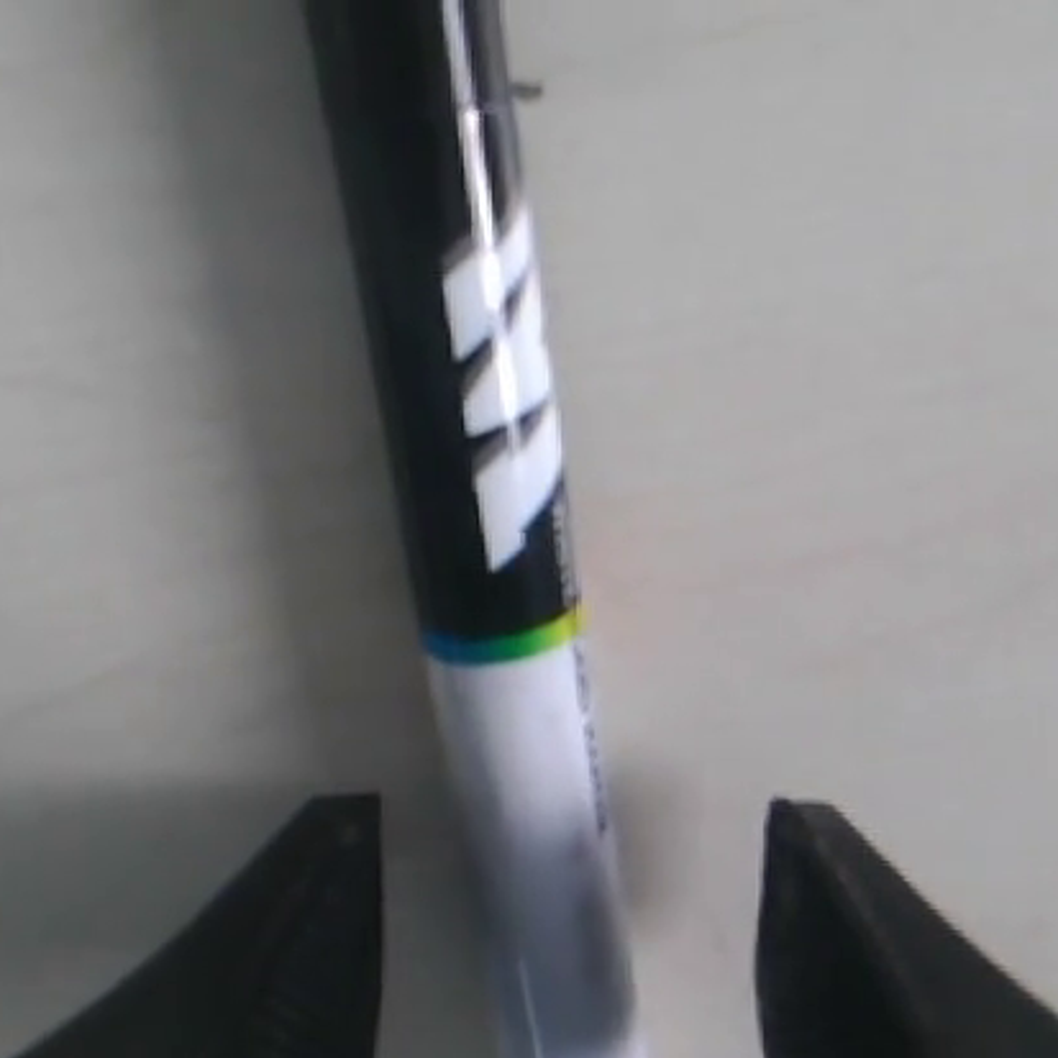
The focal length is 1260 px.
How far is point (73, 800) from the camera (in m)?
0.124
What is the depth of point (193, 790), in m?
0.125
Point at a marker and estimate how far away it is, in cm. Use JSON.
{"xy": [413, 70], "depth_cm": 9.3}
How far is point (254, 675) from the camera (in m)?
0.121
